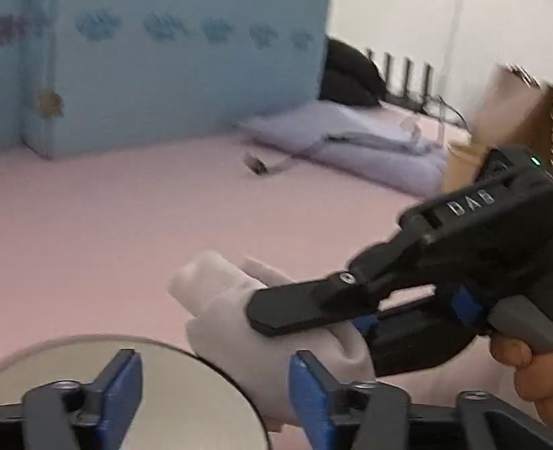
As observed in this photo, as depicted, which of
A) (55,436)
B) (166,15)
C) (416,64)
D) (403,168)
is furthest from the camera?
(416,64)

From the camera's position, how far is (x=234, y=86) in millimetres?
685

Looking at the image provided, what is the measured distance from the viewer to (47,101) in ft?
1.60

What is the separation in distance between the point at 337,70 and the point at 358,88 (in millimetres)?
63

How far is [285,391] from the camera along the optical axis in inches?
7.06

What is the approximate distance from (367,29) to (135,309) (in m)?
2.18

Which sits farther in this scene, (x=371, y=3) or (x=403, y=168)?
(x=371, y=3)

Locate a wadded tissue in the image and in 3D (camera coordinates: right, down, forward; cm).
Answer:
(241, 307), at (-1.3, 3.0, 18.0)

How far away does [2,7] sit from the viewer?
45.2 cm

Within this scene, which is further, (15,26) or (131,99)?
(131,99)

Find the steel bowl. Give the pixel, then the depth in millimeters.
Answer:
[154,421], 192 millimeters

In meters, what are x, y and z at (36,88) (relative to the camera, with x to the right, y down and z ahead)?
(-0.260, -0.153, 0.494)

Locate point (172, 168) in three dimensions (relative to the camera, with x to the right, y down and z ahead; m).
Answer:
(-0.115, -0.063, 0.549)

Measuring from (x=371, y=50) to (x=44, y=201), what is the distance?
6.687 ft

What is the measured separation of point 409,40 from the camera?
2.10 m

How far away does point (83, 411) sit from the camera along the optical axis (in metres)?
0.09

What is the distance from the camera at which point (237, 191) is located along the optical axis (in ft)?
1.72

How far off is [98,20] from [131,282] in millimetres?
319

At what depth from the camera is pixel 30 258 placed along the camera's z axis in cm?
33.6
